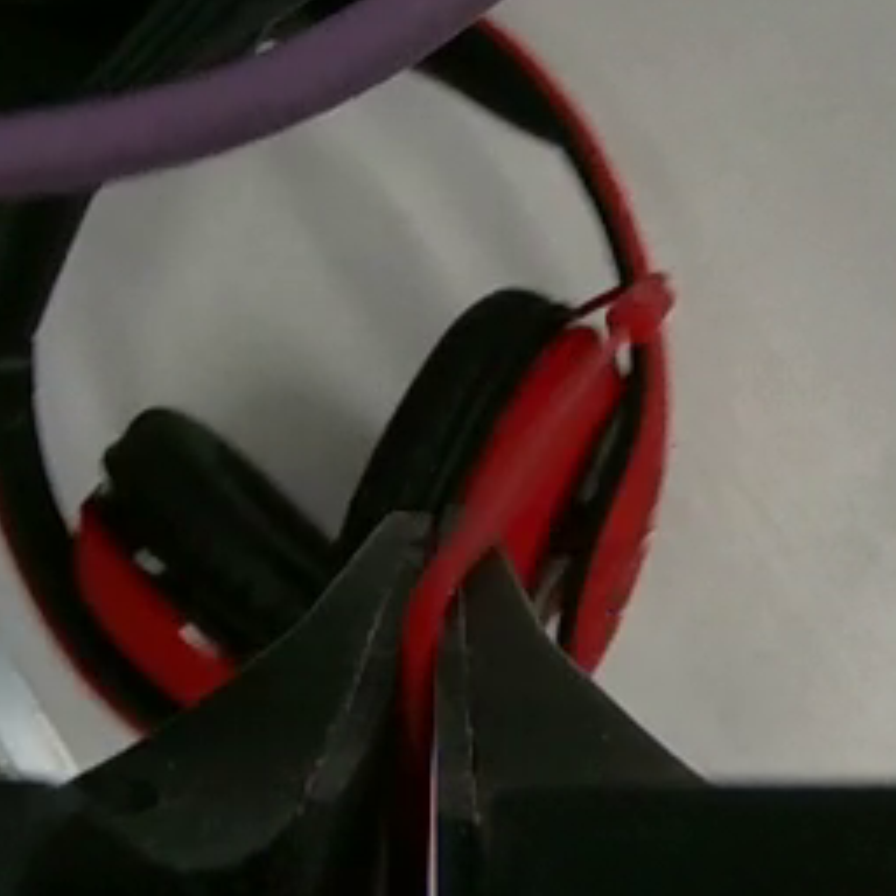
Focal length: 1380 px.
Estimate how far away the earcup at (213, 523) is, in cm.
30.2
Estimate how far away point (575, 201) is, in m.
0.409
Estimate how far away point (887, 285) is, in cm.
40.4
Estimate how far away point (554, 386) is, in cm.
28.7
